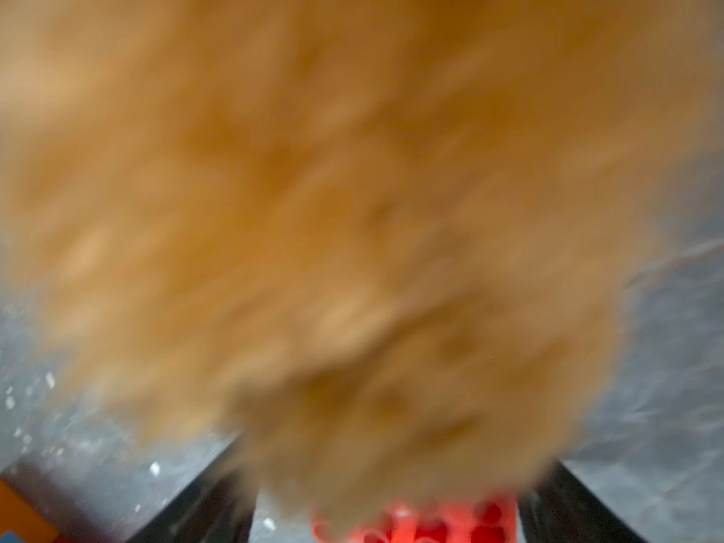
the single red brick seen at [441, 522] left or right of hand - right
the single red brick seen at [441, 522] vertical misalignment, end effector frame - down by 1 cm
